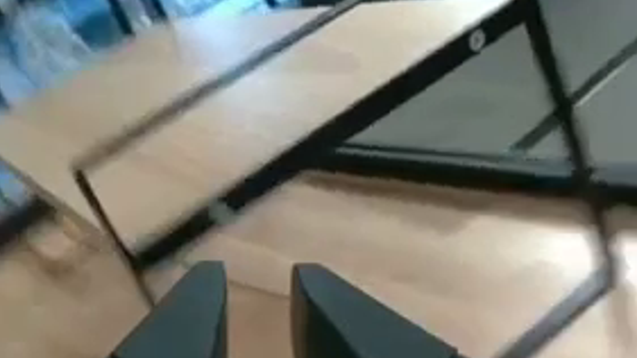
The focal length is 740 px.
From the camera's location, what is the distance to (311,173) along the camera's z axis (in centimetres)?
61.3

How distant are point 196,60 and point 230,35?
4.0cm

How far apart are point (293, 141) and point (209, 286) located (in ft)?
0.586

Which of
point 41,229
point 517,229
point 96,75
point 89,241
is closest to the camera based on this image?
point 517,229

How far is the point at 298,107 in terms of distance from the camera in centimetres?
29.7

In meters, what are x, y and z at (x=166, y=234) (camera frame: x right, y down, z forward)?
(-0.052, 0.019, 0.245)

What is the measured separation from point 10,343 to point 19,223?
0.786ft

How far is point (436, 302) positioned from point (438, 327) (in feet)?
0.068

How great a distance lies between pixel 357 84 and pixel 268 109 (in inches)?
1.54

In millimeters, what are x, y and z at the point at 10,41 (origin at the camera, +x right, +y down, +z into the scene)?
(-1737, -775, 3939)

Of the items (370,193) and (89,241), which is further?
(89,241)

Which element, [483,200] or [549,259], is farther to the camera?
[483,200]

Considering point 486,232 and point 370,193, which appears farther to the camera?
point 370,193

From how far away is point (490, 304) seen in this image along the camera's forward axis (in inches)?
15.44

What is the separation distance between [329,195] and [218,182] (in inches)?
12.06

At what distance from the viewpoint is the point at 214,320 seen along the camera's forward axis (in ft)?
0.268

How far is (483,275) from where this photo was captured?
16.30 inches

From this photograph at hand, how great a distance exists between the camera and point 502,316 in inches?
15.04

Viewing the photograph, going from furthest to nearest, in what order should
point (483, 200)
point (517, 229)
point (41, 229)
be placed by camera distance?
point (41, 229), point (483, 200), point (517, 229)

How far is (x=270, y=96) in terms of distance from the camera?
1.062ft

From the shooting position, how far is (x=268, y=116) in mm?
304

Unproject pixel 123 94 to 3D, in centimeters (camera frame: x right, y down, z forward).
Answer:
(-12.2, -5.3, 44.6)

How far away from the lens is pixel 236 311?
47.1cm
